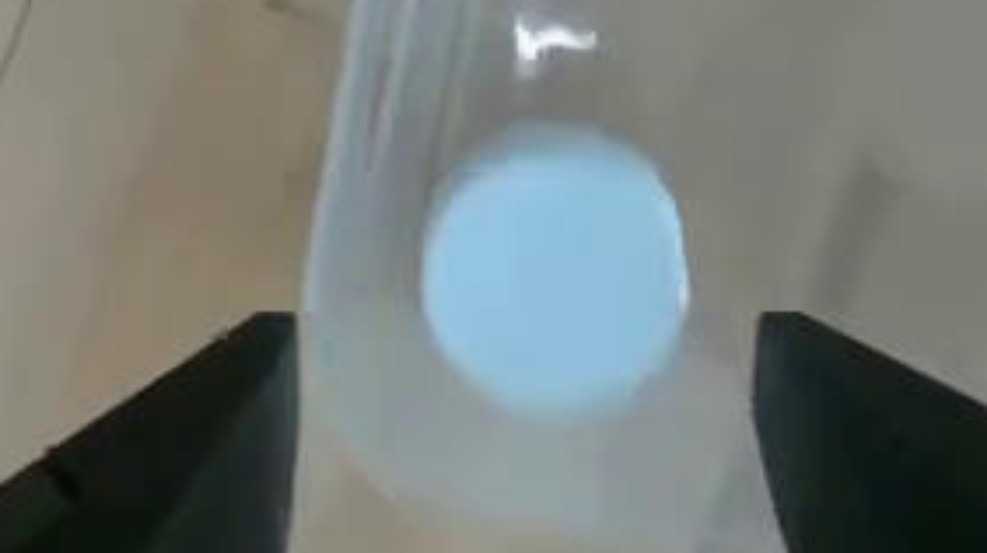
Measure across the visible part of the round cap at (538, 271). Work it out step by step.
Real size ≈ 3.5 cm
Edge pixels: (425, 271), (684, 271)
Size in pixels = 684 - 425 = 259 px
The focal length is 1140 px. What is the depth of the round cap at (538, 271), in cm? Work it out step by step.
Distance = focal length × real size / size in pixels = 1140 × 3.5 / 259 = 15.4 cm
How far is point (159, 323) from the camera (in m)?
0.23
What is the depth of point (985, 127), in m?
0.22
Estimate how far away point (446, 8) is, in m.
0.23
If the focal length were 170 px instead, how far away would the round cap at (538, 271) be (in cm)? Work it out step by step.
Distance = focal length × real size / size in pixels = 170 × 3.5 / 259 = 2.3 cm
